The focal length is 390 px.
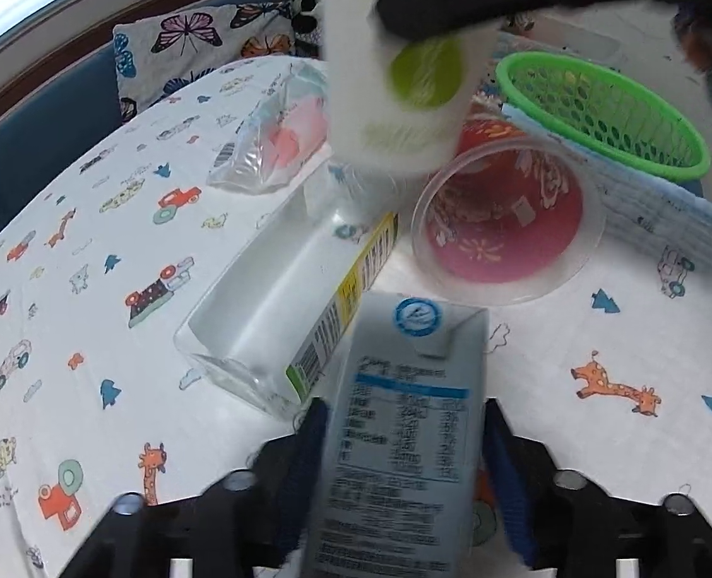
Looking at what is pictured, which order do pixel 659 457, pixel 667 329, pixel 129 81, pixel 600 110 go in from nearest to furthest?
1. pixel 659 457
2. pixel 667 329
3. pixel 600 110
4. pixel 129 81

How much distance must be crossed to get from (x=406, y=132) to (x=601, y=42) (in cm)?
104.7

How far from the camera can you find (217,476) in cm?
15.2

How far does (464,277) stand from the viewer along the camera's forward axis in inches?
7.95

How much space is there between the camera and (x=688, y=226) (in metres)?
0.213

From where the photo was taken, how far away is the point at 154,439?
165 mm

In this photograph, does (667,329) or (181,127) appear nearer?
(667,329)

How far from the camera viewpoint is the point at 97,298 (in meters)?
0.229

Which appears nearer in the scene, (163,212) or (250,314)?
(250,314)

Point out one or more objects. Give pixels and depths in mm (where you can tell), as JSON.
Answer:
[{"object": "green mesh basket", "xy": [598, 114]}, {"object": "yellow label", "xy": [350, 294]}, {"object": "clear plastic shell", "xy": [503, 221]}, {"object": "crumpled clear bag", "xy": [276, 139]}, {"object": "cartoon-print tablecloth", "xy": [55, 322]}, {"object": "grey-blue milk carton", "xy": [396, 467], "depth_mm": 93}]

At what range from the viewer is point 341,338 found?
187mm

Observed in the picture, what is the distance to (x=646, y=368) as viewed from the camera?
0.155m

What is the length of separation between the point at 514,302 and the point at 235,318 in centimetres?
14.4

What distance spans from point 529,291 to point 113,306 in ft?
0.838

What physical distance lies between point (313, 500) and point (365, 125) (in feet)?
0.363

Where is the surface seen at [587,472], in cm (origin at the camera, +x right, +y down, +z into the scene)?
(9.8, 7.9, 13.1)

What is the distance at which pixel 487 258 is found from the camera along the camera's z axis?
0.671 feet

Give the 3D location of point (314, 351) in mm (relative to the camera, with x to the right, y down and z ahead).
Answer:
(-18, 26, 159)
